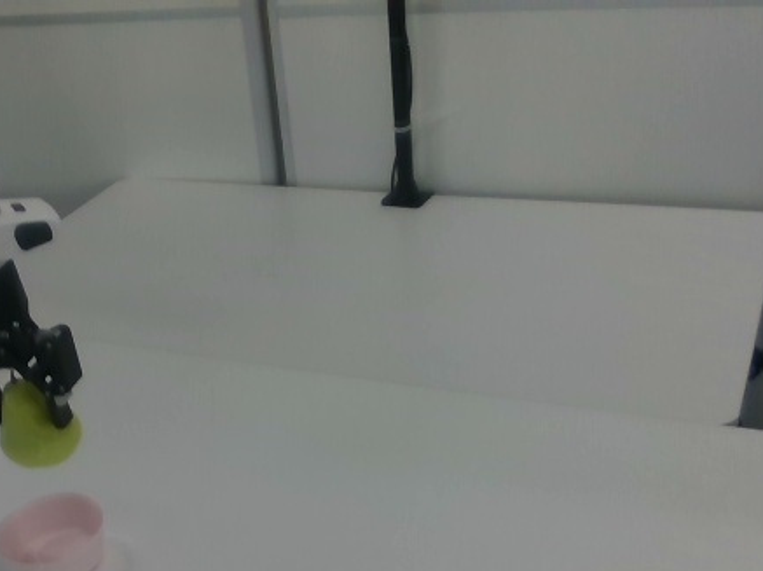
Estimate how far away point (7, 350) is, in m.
0.96
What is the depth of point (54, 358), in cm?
95.6
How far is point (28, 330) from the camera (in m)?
0.96
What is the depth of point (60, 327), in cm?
95.7
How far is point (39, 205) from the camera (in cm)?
93.3
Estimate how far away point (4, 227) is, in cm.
90.0
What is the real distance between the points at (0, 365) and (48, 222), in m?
0.15
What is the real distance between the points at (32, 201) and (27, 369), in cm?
15.1
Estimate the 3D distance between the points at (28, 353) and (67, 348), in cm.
3.6
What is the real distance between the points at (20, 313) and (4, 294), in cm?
2.6
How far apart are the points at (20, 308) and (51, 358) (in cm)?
5.3
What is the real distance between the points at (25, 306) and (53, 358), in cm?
5.4
